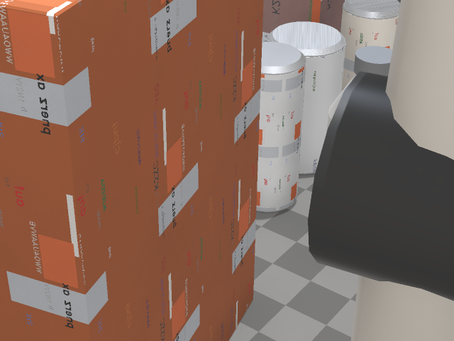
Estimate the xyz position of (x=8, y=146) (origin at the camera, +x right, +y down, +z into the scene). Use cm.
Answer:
(-8.5, -0.9, 33.1)

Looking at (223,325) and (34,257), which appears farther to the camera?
(223,325)

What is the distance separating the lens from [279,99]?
643 mm

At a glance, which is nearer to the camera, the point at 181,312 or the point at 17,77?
the point at 17,77

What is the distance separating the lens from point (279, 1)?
0.769m

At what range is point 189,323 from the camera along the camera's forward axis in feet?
1.615

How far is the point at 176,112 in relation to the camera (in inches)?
16.03

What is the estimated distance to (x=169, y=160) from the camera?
16.21 inches

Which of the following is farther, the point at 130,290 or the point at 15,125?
the point at 130,290

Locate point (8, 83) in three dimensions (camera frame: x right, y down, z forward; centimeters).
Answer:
(-8.1, -3.2, 31.5)

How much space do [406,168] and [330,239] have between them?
0.048 metres

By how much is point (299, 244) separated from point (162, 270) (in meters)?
0.251

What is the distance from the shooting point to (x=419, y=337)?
39.2cm

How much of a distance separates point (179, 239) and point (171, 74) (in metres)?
0.098

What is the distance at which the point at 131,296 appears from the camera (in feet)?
1.326

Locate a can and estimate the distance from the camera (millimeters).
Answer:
(279, 126), 656 millimeters

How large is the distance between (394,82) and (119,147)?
0.121 m

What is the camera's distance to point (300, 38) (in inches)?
27.82
